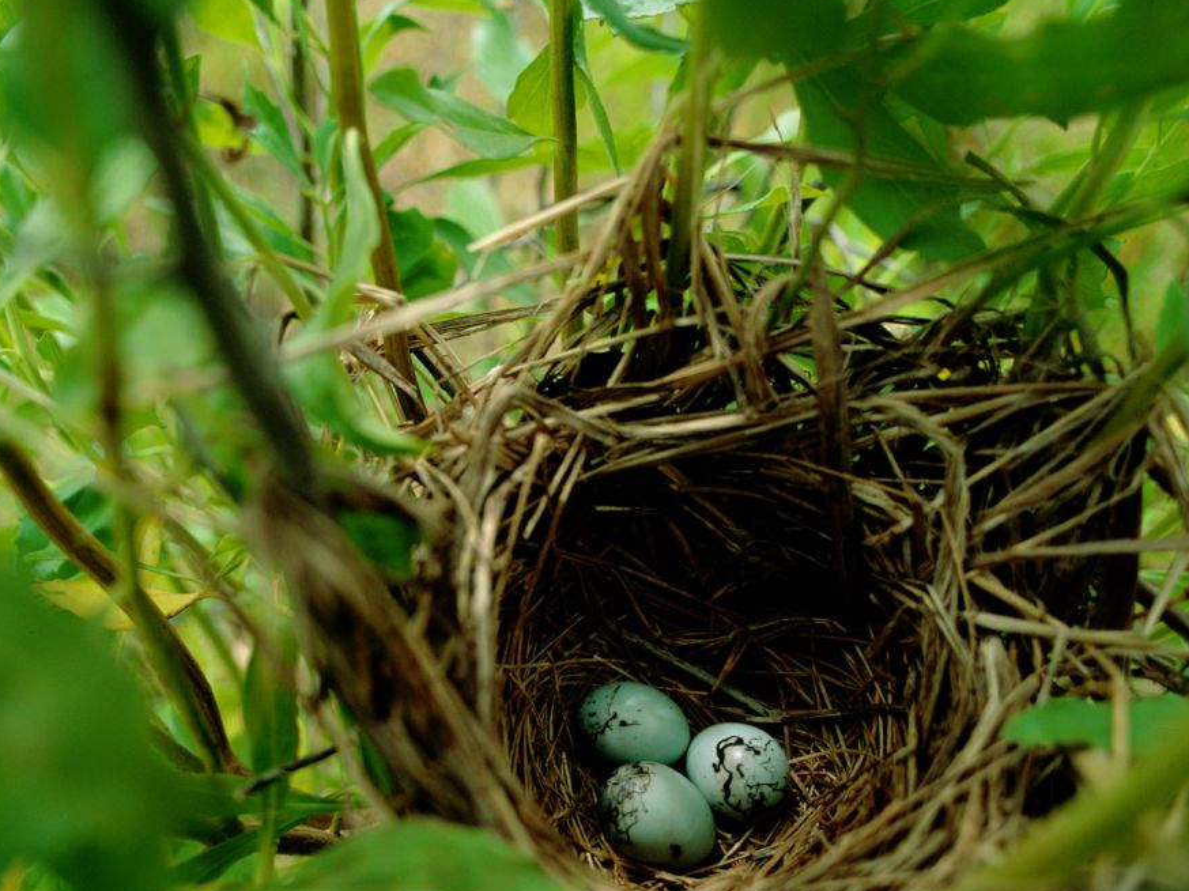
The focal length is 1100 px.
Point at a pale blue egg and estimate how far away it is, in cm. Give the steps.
Pixel: (633, 724)
Edge pixels: (581, 708), (689, 740)
Size in pixels = √((689 - 581)² + (740 - 708)²) = 113 px
True size ≈ 2.2 cm
Depth = focal length · true size / size in pixels = 1100 · 2.2 / 113 = 21.4 cm
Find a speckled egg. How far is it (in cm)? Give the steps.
Pixel: (657, 816)
Edge pixels: (606, 781), (708, 853)
Size in pixels = √((708 - 606)² + (853 - 781)²) = 125 px
True size ≈ 2.3 cm
Depth = focal length · true size / size in pixels = 1100 · 2.3 / 125 = 20.2 cm
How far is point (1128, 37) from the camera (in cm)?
11.5
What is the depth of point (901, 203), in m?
0.15
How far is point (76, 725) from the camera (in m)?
0.09
